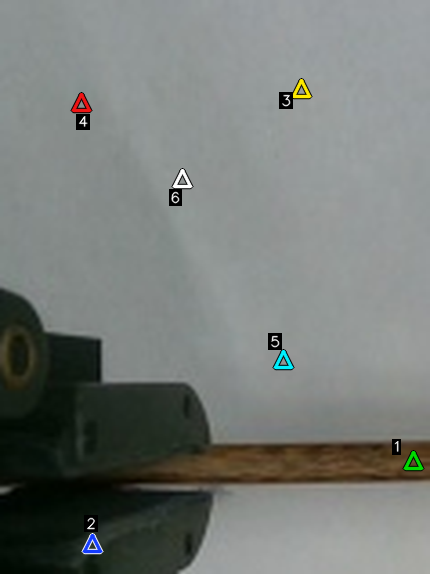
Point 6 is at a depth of 128 mm.
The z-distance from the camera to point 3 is 135 mm.
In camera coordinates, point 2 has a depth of 73 mm.
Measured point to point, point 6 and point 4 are 19 mm apart.
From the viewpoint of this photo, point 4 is 124 mm away.
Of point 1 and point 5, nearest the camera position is point 1.
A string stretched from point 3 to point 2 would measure 88 mm.
